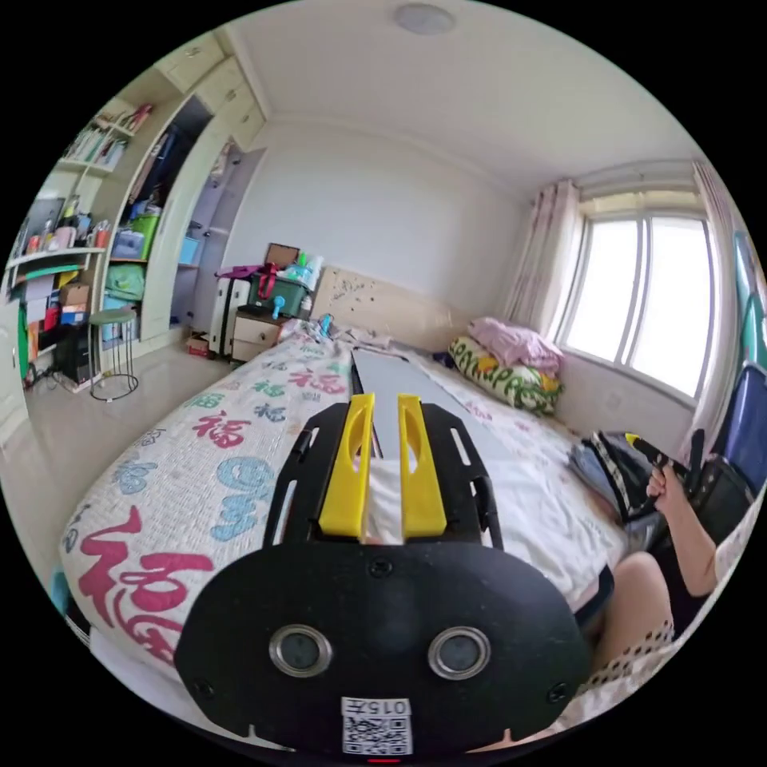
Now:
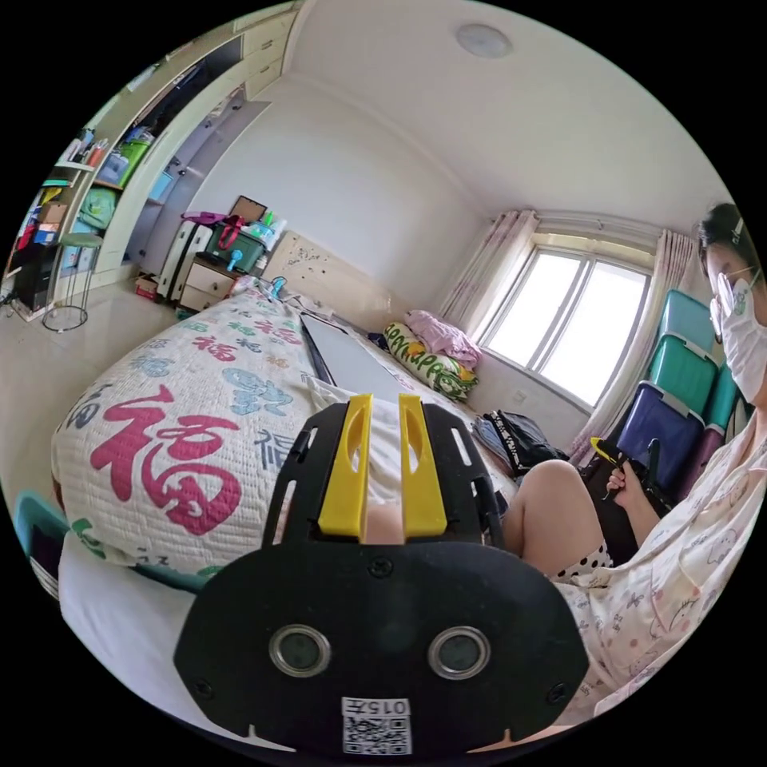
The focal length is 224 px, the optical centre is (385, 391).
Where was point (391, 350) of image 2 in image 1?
[459, 368]
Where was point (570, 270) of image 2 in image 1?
[630, 235]
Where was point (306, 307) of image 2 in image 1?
[359, 339]
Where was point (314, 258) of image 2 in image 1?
[359, 288]
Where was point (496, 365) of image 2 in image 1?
[581, 366]
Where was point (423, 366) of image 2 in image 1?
[499, 382]
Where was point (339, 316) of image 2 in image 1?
[399, 342]
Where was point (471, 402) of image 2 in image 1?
[560, 414]
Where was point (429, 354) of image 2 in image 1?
[503, 367]
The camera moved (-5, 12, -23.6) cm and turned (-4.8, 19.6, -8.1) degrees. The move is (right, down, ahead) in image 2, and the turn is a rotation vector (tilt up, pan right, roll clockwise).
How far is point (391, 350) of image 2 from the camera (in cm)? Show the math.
In image 1: (459, 368)
Lens distortion: small
Without the rotation = (459, 368) rotated by (4.8, -19.6, 8.1) degrees = (384, 355)
Parallax in x = 384 - 391 = -7 px, too small to triangulate
Depth by eye: about 272.1 cm
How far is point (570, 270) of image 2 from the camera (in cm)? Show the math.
In image 1: (630, 235)
Lens distortion: too large to triangulate
Depth by eye: about 206.2 cm
